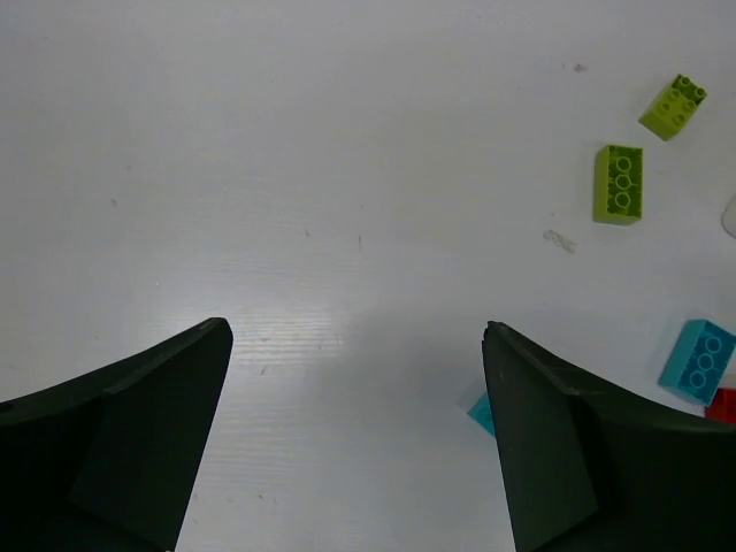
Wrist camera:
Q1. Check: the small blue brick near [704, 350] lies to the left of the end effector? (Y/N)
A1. N.

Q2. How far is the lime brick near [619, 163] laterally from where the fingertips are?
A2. 8.8 inches right.

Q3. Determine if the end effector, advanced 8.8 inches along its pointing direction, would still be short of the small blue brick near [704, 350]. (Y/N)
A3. N.

